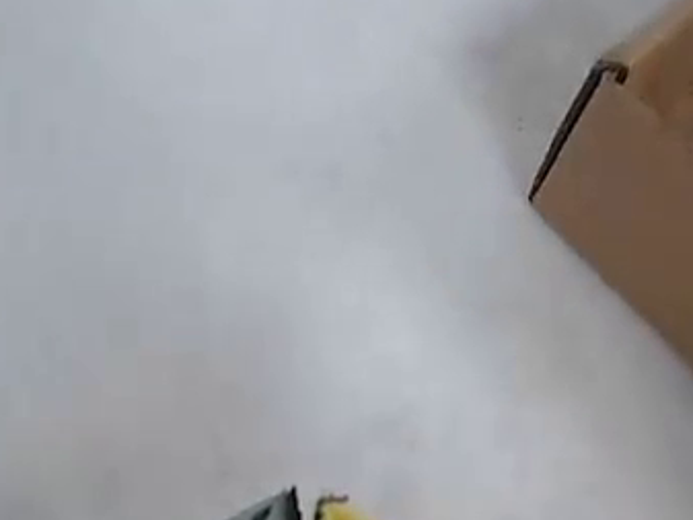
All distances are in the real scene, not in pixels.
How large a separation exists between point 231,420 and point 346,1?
10.3cm

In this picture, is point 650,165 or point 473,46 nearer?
point 650,165

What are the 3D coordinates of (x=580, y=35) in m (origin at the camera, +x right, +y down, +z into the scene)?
(0.056, -0.053, 0.226)

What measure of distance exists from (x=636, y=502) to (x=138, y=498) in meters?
0.099

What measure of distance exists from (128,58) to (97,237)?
0.142 ft

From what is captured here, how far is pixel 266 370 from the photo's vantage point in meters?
0.188

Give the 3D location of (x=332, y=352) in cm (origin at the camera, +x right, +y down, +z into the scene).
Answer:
(-0.3, 1.9, 19.0)

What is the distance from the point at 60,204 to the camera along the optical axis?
0.198m

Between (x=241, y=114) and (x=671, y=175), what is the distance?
3.72 inches

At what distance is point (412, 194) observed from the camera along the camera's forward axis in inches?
8.11

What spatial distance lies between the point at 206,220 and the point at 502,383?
7.1 cm

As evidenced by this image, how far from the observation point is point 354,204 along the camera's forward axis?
20.4cm

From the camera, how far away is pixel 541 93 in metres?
0.219

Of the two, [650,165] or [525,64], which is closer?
[650,165]

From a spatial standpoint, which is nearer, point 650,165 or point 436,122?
point 650,165

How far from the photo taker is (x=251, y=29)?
0.718ft

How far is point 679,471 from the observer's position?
0.612 feet

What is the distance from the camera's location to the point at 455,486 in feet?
0.596

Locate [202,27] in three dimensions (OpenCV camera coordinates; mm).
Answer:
(-32, -52, 218)

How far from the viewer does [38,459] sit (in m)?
0.177

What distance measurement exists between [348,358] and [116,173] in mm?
63
